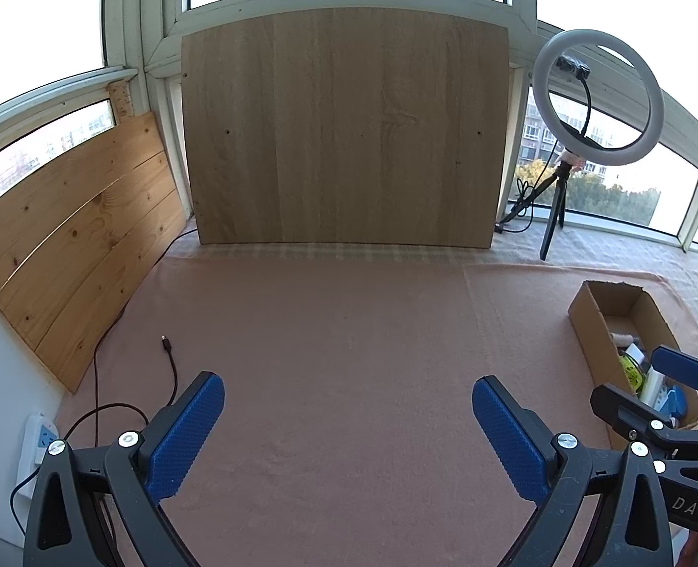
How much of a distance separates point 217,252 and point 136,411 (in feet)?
1.05

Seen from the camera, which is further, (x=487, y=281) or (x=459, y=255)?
(x=459, y=255)

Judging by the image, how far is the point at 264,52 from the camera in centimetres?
36.1

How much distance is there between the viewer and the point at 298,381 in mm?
322

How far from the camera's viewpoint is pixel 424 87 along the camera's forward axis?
1.260ft

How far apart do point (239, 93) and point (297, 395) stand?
1.494ft

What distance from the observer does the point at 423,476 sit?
23.6 cm

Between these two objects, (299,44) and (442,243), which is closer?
(299,44)

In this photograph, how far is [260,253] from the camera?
510 mm

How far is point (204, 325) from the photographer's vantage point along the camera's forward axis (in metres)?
0.38

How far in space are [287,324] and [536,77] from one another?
1.853 ft

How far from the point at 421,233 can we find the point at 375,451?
0.37 metres

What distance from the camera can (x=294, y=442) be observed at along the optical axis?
0.27m

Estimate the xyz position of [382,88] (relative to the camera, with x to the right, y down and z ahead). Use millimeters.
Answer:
(50, -297, 391)

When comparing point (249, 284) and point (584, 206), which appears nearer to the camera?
point (249, 284)

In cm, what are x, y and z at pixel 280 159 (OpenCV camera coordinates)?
(-11.1, -20.2, 45.5)

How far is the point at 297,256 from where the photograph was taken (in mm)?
500

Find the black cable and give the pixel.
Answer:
(171,368)
